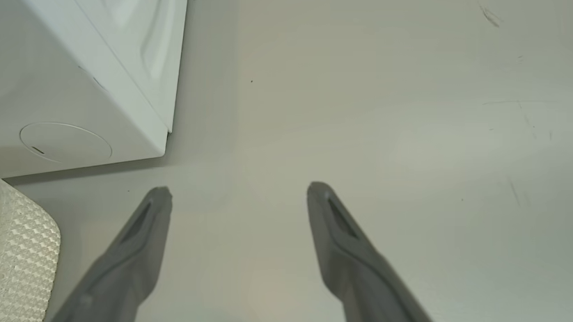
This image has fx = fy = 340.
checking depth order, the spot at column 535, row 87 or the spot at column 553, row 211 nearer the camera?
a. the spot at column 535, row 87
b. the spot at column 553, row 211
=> b
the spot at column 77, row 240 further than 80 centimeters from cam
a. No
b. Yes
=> a
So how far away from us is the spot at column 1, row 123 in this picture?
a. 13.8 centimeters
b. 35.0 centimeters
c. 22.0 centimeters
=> b
